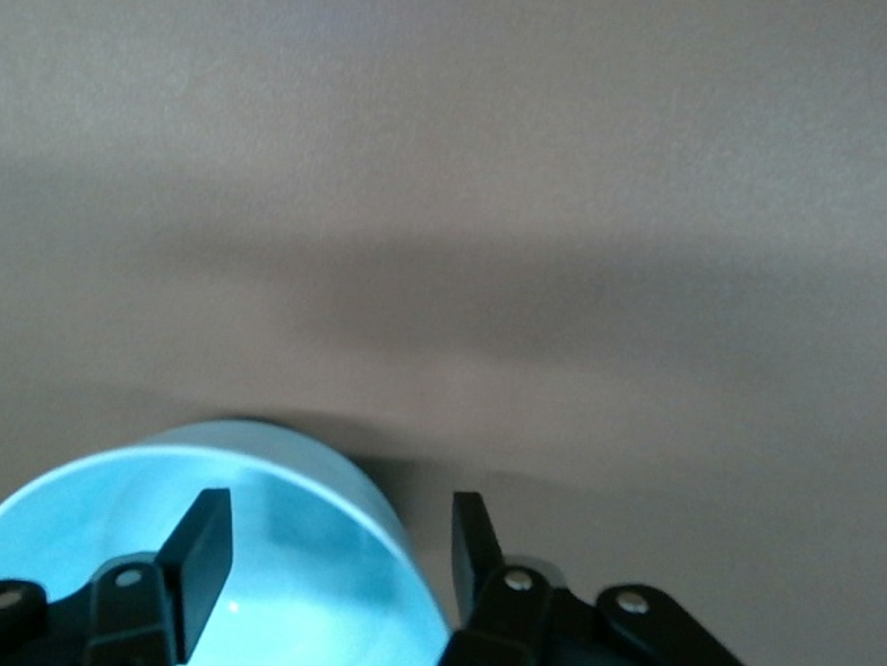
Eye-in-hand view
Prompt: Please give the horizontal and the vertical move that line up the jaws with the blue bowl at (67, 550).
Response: 2.9 inches left and 0.2 inches down should do it.

